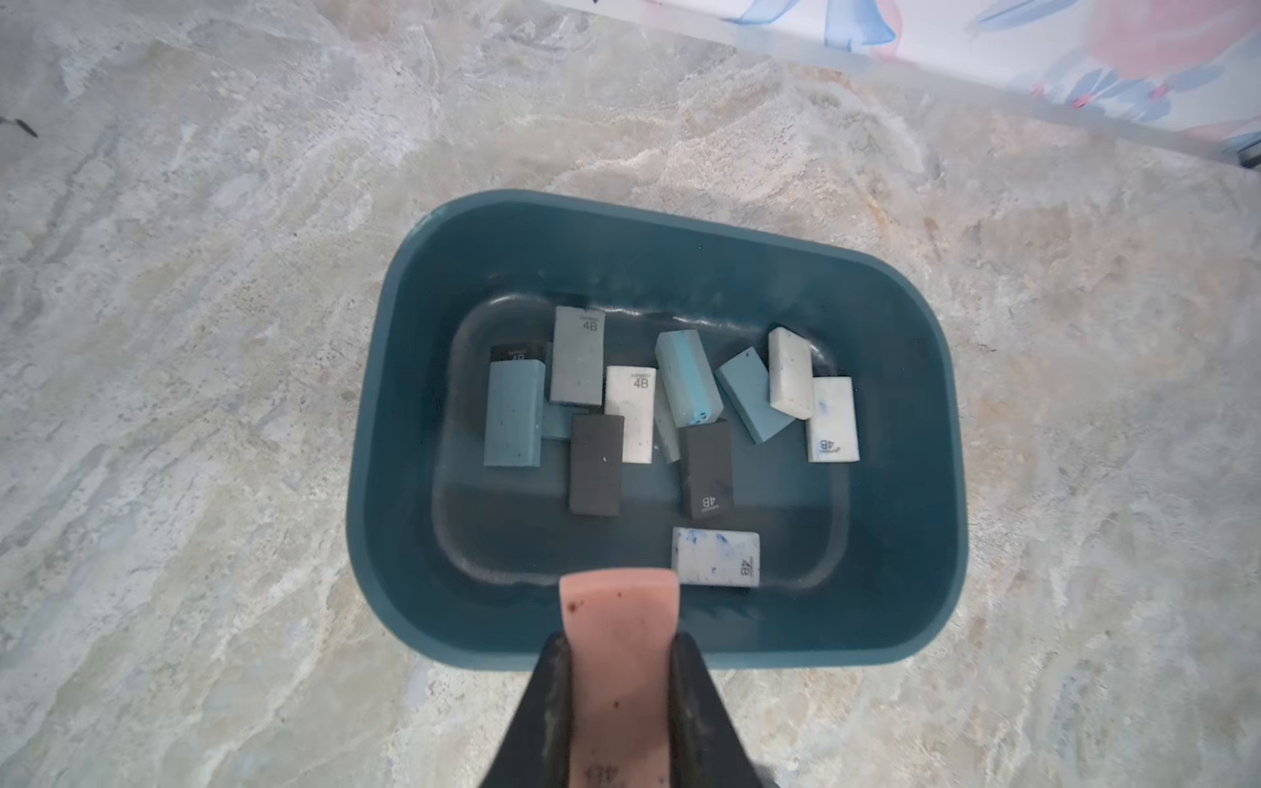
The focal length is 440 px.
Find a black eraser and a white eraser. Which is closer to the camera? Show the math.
Black eraser: pixel (597, 431), depth ≈ 20.4 cm
White eraser: pixel (829, 428), depth ≈ 24.2 cm
Depths: 20.4 < 24.2
Answer: black eraser
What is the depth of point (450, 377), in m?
0.213
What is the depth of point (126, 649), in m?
0.176
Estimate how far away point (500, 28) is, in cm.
26.0
